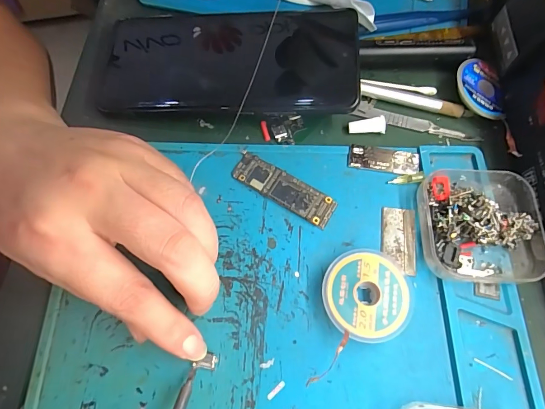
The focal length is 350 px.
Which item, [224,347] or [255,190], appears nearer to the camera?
[224,347]

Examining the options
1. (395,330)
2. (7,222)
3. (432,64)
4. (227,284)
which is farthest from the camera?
(432,64)

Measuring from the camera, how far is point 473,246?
19.5 centimetres

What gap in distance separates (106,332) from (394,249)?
0.160m

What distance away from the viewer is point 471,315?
0.614 feet

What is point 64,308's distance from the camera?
0.620 feet

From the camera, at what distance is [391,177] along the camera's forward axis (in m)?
0.216

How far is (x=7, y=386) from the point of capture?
0.180 metres

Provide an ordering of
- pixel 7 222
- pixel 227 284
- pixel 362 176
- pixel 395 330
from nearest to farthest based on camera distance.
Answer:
pixel 7 222 → pixel 395 330 → pixel 227 284 → pixel 362 176

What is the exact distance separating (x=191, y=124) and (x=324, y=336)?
15.4 centimetres

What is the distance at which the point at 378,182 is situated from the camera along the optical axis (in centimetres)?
21.5

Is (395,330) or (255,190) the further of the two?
(255,190)

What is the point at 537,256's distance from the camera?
192mm

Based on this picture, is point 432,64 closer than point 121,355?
No

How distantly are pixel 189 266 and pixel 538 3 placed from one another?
23.5 centimetres

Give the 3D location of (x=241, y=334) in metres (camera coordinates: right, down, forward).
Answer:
(-0.016, 0.067, 0.186)

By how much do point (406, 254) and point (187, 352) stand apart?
5.01 inches

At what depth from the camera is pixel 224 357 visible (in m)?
0.182

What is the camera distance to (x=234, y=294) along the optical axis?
0.193 m

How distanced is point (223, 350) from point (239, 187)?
0.090 m

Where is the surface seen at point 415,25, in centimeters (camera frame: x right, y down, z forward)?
(10.6, -13.3, 25.3)

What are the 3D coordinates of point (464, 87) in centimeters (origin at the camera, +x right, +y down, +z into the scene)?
(12.4, -7.6, 22.1)

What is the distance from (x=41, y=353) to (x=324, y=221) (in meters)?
0.159
